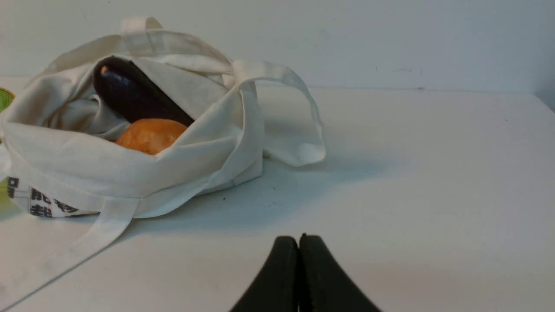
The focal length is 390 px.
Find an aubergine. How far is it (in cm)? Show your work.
Position in the image: (128, 91)
Edges: (123, 116), (154, 83)
Apparent size = sqrt((154 - 123)^2 + (116 - 83)^2) = 45 px
True size ≈ 4.2 cm
Depth = focal length * true size / apparent size = 390 * 4.2 / 45 = 36.4 cm
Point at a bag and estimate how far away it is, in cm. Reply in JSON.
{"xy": [78, 176], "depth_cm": 28.7}
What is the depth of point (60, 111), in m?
0.355
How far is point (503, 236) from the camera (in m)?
0.325
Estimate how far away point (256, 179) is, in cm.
38.0
